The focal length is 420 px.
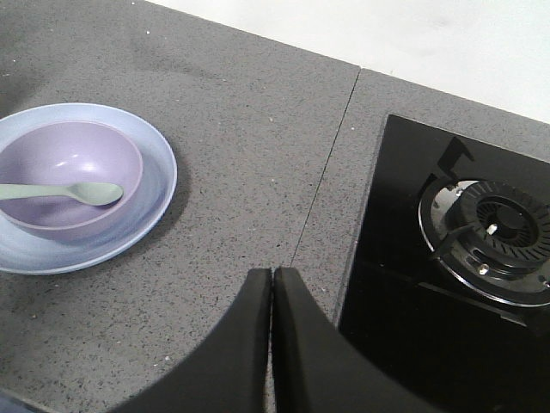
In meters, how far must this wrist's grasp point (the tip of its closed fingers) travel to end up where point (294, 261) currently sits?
0.312

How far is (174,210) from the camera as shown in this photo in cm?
45.0

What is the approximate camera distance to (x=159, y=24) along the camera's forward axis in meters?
0.681

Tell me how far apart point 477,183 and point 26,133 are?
0.474 metres

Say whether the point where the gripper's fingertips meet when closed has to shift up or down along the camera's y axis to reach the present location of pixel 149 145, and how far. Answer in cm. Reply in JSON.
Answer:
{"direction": "up", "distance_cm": 8.0}

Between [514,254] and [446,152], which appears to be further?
[446,152]

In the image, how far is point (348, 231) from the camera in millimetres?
463

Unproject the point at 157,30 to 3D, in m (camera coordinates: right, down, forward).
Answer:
(-0.177, -0.248, 0.670)

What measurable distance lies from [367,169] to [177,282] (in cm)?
26.9

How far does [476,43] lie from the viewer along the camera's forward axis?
23.45 inches

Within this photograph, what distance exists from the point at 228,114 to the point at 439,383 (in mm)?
386

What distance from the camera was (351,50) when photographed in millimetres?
663

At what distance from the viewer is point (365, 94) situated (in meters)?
0.632

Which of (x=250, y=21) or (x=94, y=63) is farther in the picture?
(x=250, y=21)

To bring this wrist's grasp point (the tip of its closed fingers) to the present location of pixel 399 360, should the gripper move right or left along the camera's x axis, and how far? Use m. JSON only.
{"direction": "right", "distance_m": 0.110}

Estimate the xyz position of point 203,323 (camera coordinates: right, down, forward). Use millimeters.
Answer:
(-60, 117, 376)

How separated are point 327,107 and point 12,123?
38.6 cm

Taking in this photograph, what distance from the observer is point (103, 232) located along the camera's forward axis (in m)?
0.392

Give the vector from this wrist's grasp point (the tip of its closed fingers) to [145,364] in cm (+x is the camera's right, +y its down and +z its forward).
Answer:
(-10.2, 11.1, 22.9)

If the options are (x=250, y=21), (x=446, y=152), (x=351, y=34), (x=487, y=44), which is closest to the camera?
(x=446, y=152)

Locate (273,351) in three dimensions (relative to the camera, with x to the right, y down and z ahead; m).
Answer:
(0.000, 0.040, 0.107)

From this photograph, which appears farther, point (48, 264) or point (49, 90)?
point (49, 90)

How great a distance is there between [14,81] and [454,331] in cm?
58.3

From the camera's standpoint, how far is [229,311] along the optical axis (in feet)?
0.302

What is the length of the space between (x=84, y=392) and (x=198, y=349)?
1.020 ft

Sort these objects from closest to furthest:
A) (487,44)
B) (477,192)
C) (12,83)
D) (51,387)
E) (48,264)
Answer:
(51,387) < (48,264) < (477,192) < (12,83) < (487,44)

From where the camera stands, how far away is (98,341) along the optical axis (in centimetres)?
35.6
